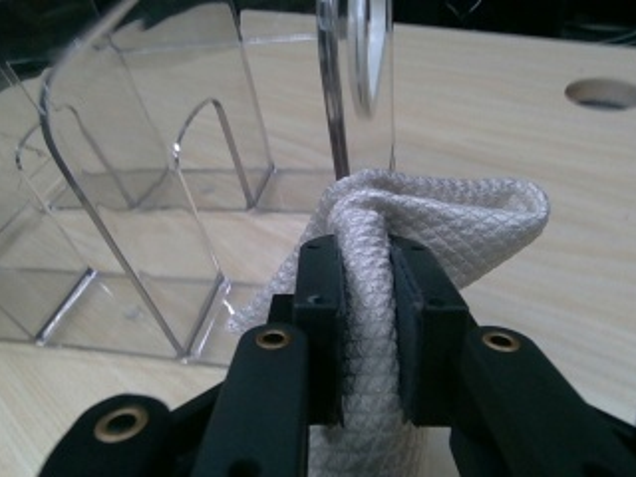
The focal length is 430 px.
Comparing the white quilted cloth at column 452, row 213 with the point at column 587, row 44, the object at greater depth is the point at column 587, row 44.
Between the point at column 303, row 285 and the point at column 273, row 241, the one lying at greater depth is the point at column 273, row 241.
Measured from the camera, the point at column 575, row 412 is 53 mm away.
Looking through the camera, the point at column 619, row 235 is about 208 mm away.
